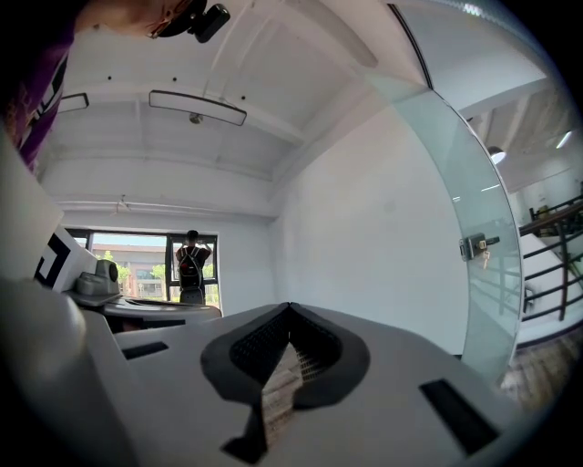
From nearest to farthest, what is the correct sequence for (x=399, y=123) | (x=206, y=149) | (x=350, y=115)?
(x=399, y=123) → (x=350, y=115) → (x=206, y=149)

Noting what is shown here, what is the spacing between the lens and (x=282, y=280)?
2274mm

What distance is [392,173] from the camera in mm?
1062

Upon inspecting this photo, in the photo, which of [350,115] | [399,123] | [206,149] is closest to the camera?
[399,123]

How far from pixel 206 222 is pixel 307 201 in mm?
1777

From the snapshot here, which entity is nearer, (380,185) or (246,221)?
(380,185)

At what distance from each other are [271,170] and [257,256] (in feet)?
6.096

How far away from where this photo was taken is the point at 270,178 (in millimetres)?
2843

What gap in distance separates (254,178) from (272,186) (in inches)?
16.91

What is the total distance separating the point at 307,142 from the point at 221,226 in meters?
2.059

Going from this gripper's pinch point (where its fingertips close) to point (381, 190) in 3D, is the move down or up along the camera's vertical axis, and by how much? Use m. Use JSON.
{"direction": "up", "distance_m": 0.478}

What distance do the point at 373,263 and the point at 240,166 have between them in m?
2.817

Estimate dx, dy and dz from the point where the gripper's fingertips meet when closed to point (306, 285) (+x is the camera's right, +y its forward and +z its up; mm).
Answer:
(207, 1732, -651)

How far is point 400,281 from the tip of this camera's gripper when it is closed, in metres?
1.322

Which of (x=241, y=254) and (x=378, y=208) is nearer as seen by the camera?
(x=378, y=208)

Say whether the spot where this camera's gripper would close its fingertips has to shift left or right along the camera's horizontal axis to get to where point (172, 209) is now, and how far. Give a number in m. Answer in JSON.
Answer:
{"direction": "left", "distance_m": 1.815}

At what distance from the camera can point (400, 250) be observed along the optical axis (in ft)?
3.285

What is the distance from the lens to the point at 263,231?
2.708 m

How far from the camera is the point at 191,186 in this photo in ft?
6.575

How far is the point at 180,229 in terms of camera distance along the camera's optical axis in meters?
1.948

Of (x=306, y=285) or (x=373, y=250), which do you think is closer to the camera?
(x=373, y=250)

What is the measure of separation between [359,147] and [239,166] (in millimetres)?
2237

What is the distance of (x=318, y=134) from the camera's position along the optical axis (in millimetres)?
1798

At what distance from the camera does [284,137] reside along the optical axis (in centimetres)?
196.3

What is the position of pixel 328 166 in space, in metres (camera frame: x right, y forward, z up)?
(0.470, 1.645, 0.883)

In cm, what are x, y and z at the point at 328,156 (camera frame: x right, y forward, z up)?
(48.1, 164.9, 103.6)

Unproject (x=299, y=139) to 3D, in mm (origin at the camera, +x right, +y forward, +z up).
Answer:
(119, 2029, 1598)
